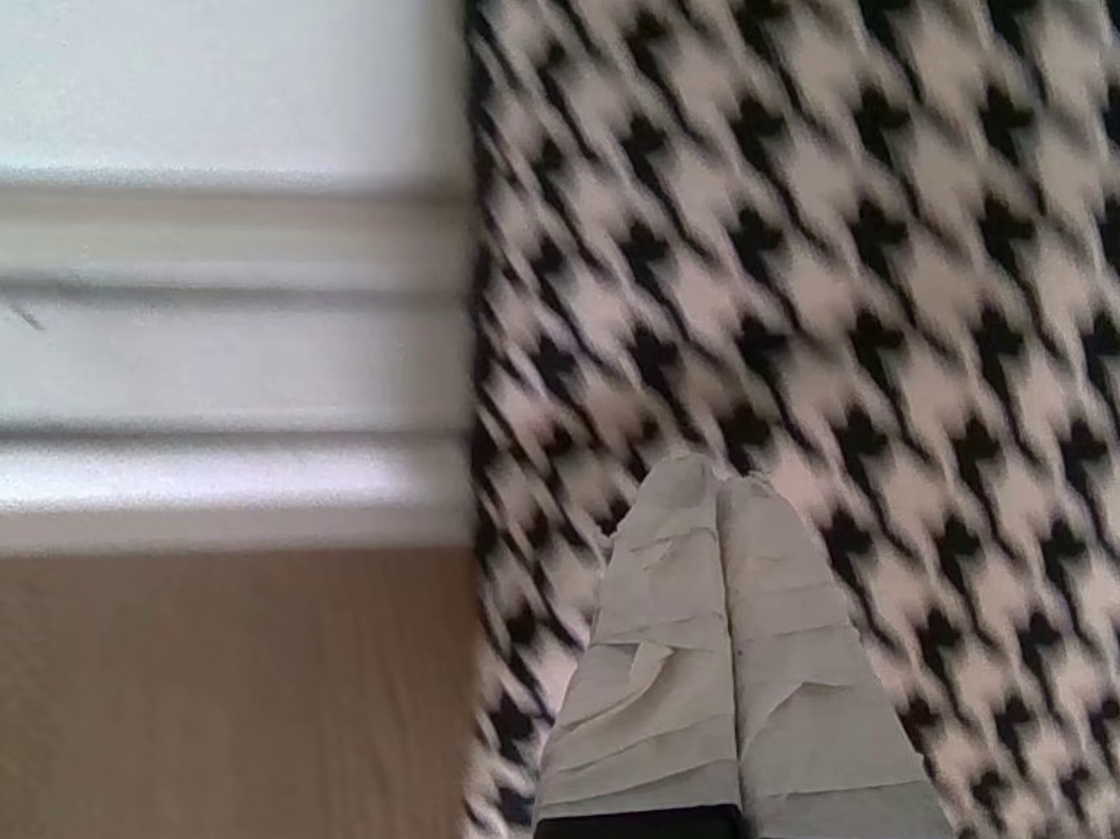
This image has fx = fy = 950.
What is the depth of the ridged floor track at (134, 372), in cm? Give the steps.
Physical size ~ 10.2 cm
Opposite edges: (130, 187), (138, 547)
Size in the image = sqrt((138 - 130)**2 + (547 - 187)**2) = 360 px
Distance from the camera = focal length * physical size / size in the image = 950 * 10.2 / 360 = 26.9 cm
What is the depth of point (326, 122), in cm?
26.3
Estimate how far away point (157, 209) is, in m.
0.260
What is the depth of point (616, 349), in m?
0.191
